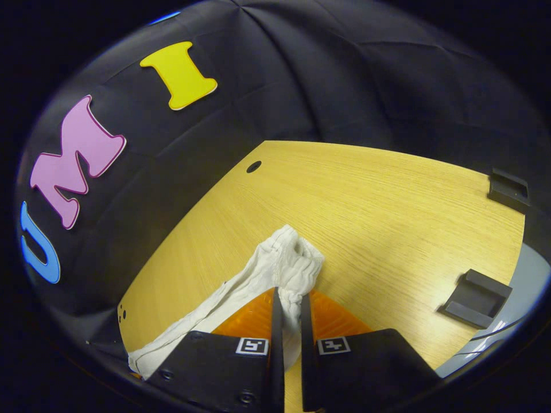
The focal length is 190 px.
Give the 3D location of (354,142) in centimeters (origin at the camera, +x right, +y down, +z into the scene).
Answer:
(28.8, -27.1, 59.4)

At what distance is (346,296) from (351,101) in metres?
0.628

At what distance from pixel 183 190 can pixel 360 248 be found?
0.553 m

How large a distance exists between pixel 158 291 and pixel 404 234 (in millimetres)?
550

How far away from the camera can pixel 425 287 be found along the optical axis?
115mm

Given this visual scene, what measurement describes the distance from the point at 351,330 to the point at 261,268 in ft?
0.489

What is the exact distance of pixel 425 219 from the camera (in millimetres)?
160

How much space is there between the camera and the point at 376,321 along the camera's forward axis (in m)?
0.123

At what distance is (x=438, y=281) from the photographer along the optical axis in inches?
4.30

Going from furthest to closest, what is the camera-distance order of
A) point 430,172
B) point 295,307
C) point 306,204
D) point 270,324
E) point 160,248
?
1. point 160,248
2. point 306,204
3. point 430,172
4. point 295,307
5. point 270,324

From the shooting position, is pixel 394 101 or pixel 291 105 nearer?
pixel 394 101

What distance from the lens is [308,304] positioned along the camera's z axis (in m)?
0.107

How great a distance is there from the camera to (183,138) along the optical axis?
470 mm

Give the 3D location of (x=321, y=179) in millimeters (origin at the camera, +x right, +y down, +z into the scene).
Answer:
(83, -57, 325)

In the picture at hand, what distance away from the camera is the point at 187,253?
404 millimetres

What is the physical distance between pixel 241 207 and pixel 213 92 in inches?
16.72

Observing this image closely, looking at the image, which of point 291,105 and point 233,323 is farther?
point 291,105

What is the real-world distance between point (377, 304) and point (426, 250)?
81 millimetres

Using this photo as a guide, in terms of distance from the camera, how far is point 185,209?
588 millimetres

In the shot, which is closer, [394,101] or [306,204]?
[306,204]

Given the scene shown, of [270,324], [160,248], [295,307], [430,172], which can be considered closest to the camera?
[270,324]

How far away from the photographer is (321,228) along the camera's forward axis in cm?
24.7

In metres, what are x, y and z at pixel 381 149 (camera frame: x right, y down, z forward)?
(0.191, -0.119, 0.280)
